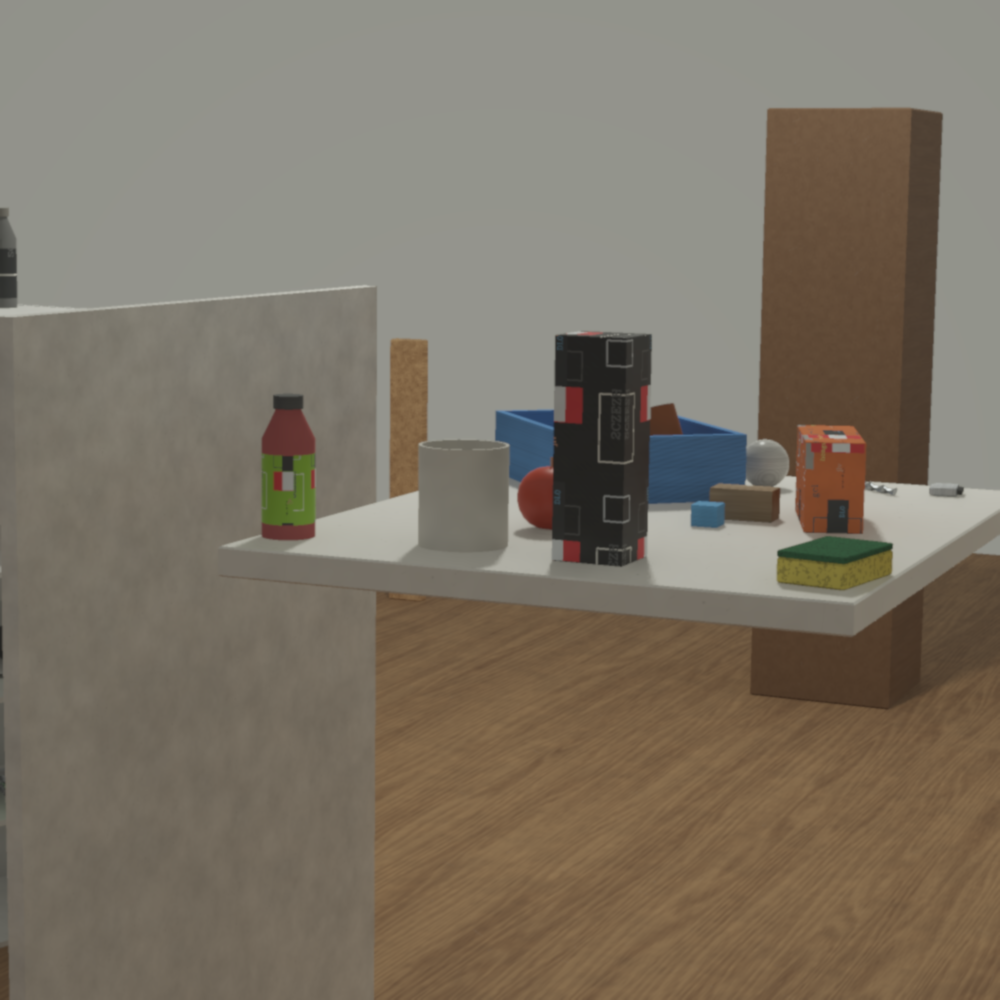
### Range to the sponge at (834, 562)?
Close to 6.4 feet.

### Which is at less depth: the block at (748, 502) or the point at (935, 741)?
The block at (748, 502) is nearer.

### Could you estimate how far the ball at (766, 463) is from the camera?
8.5 feet.

